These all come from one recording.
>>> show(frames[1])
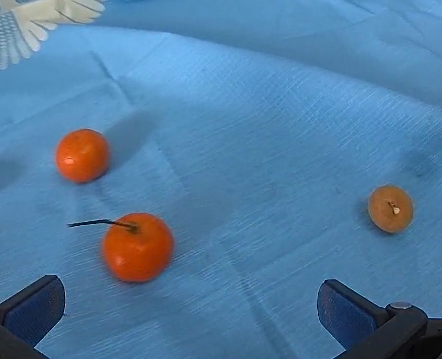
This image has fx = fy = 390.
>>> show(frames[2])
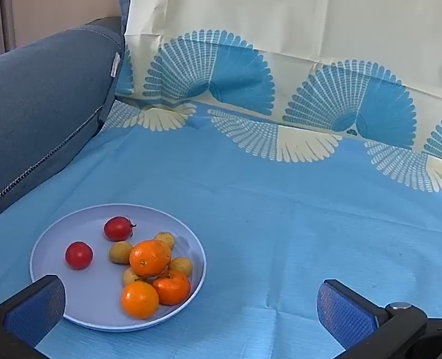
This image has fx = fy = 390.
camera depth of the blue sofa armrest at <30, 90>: 52.0 cm
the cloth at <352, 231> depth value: 52.8 cm
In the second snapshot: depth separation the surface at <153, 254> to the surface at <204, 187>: 20.1 cm
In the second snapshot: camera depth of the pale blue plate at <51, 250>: 41.5 cm
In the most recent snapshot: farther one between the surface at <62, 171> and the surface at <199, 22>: the surface at <199, 22>
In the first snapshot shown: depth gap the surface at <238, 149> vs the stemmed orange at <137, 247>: 7.0 cm
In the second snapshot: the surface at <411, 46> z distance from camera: 65.9 cm
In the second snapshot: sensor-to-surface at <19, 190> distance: 49.3 cm
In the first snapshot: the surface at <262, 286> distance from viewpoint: 19.6 cm
